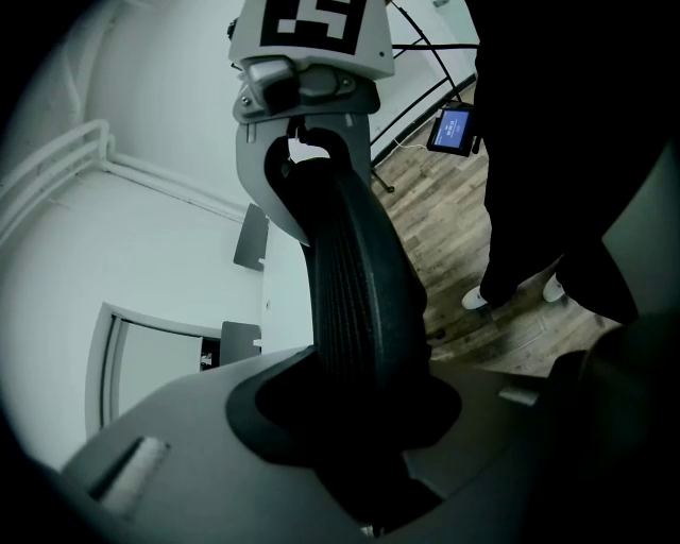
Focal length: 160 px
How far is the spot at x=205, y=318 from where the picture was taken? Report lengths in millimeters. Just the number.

800

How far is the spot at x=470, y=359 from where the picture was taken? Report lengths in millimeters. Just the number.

746

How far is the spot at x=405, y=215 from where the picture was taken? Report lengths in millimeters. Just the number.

1304

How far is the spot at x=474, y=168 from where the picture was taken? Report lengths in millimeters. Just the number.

888

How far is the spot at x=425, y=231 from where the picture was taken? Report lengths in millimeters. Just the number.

1141

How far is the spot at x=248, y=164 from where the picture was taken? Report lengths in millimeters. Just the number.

96

